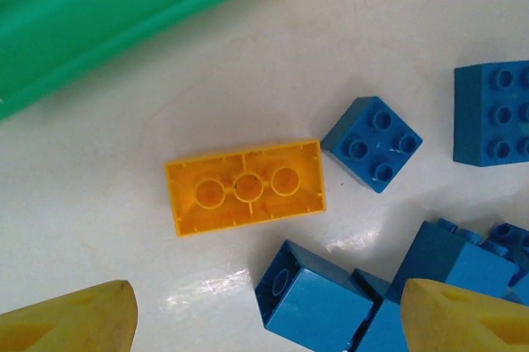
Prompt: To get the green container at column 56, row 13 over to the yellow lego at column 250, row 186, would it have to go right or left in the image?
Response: right

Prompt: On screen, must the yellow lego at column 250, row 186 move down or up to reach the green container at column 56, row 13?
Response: up

